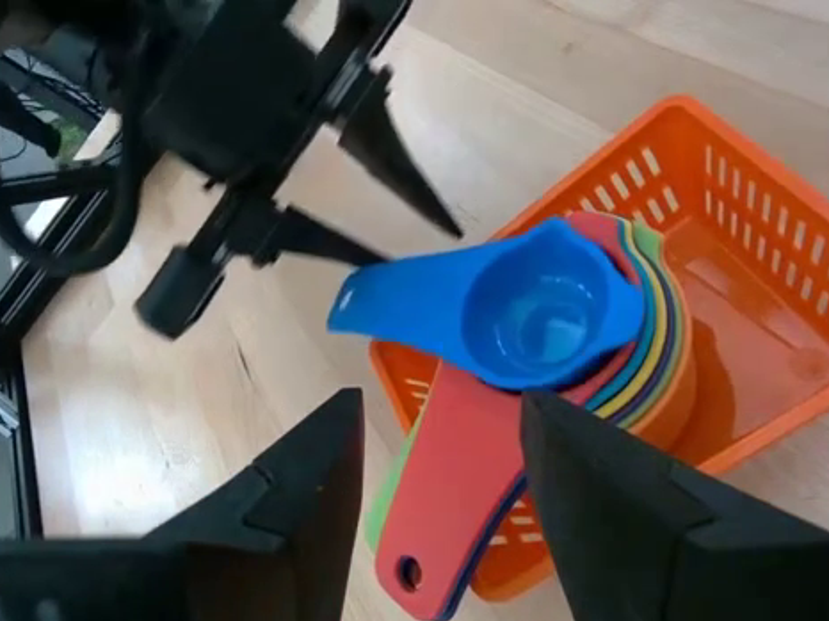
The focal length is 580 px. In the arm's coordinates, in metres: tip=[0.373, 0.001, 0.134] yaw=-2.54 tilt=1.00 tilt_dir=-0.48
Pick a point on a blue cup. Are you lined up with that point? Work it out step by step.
Blue cup: at (543, 321)
Going straight down, the gripper lands at: (658, 513)
Gap right in the picture: about -0.007 m
Gap up in the picture: about 0.051 m
Picture right, in the arm's axes = (cos(yaw), sin(yaw)) = (cos(-2.54), sin(-2.54)) = (-0.824, -0.566)
Picture up, in the arm's axes = (-sin(yaw), cos(yaw)) = (0.566, -0.824)
Move = gap right * picture right + gap up * picture up = -0.007 * (-0.824, -0.566) + 0.051 * (0.566, -0.824) = (0.035, -0.038) m
Target = tip + move = (0.373, 0.001) + (0.035, -0.038) = (0.408, -0.037) m
Distance to move = sqrt(0.035^2 + (-0.038)^2) = 0.052 m
Lined up (within 0.02 m)? 0.052 >= 0.02, so no
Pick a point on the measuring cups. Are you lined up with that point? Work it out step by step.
Measuring cups: at (641, 363)
Going straight down, the gripper lands at: (658, 513)
Gap right in the picture: about 0.019 m (measured parallel to the ground, though from here the point appears left of the landing spot)
Gap up in the picture: about 0.029 m
Picture right, in the arm's axes = (cos(yaw), sin(yaw)) = (cos(-2.54), sin(-2.54)) = (-0.824, -0.566)
Picture up, in the arm's axes = (-sin(yaw), cos(yaw)) = (0.566, -0.824)
Move = gap right * picture right + gap up * picture up = 0.019 * (-0.824, -0.566) + 0.029 * (0.566, -0.824) = (0.001, -0.035) m
Target = tip + move = (0.373, 0.001) + (0.001, -0.035) = (0.374, -0.034) m
Distance to move = sqrt(0.001^2 + (-0.035)^2) = 0.035 m
Lined up (within 0.02 m)? 0.035 >= 0.02, so no
